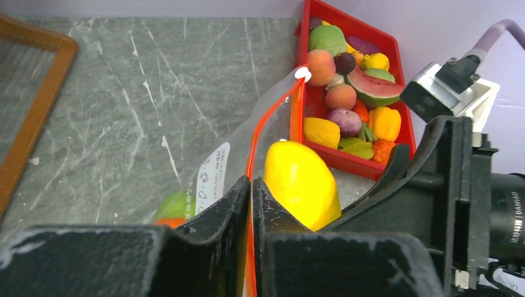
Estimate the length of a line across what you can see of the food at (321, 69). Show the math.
Actual size ≈ 7.7 cm
Endpoints: (321, 49), (321, 85)
Apparent size = 85 - 49 = 36 px
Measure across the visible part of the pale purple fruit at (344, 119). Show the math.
Actual size ≈ 6.7 cm
Endpoints: (336, 109), (356, 134)
Apparent size = √((356 - 336)² + (134 - 109)²) = 32 px
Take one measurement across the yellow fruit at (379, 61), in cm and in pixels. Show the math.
Actual size ≈ 6.7 cm
Endpoints: (363, 60), (389, 62)
Apparent size = √((389 - 363)² + (62 - 60)²) = 26 px
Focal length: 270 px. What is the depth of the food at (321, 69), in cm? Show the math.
Depth = focal length · actual size / apparent size = 270 · 7.7 / 36 = 57.8 cm
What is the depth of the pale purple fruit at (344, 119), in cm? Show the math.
Depth = focal length · actual size / apparent size = 270 · 6.7 / 32 = 56.5 cm
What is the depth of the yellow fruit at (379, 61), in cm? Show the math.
Depth = focal length · actual size / apparent size = 270 · 6.7 / 26 = 69.6 cm
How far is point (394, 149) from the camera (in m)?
0.231
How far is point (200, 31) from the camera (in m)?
0.586
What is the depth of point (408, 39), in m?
0.708
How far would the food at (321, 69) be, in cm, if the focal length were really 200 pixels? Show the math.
Depth = focal length · actual size / apparent size = 200 · 7.7 / 36 = 42.8 cm
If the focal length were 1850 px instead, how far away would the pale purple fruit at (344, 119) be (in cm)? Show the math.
Depth = focal length · actual size / apparent size = 1850 · 6.7 / 32 = 387.3 cm
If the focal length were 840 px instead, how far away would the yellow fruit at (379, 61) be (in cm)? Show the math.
Depth = focal length · actual size / apparent size = 840 · 6.7 / 26 = 216.5 cm
